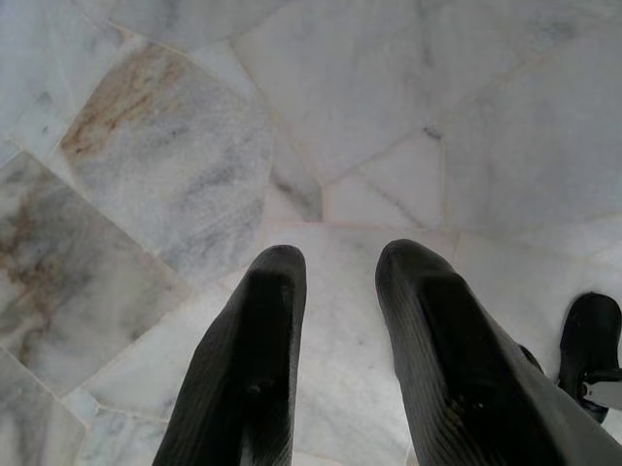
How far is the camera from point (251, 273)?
0.314 feet

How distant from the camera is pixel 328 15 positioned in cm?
68.4

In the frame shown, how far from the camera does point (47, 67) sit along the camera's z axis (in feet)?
2.52

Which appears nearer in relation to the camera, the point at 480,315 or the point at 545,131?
the point at 480,315

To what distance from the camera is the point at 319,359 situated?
663 millimetres

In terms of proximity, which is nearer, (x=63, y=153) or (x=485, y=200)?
(x=485, y=200)

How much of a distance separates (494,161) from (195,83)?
21.04 inches

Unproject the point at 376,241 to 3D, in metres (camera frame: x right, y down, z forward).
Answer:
(0.104, 0.012, 0.656)

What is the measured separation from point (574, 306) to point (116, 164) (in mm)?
820

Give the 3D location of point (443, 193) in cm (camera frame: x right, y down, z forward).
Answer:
(21.2, -6.6, 64.4)

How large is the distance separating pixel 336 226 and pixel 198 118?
317 millimetres

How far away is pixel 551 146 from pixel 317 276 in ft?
1.42

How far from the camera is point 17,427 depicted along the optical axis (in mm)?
743

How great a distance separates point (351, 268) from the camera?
66.0cm

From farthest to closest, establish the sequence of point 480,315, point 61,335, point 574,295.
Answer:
point 61,335, point 574,295, point 480,315

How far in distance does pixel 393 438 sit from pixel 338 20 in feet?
2.33

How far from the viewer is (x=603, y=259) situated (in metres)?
0.61

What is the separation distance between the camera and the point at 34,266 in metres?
0.75

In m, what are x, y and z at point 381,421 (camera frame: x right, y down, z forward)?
(0.111, 0.309, 0.646)

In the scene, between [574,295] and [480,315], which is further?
[574,295]

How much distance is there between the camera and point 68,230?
0.74m

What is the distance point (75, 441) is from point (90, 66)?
2.311 feet

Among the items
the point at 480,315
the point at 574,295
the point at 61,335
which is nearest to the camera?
the point at 480,315
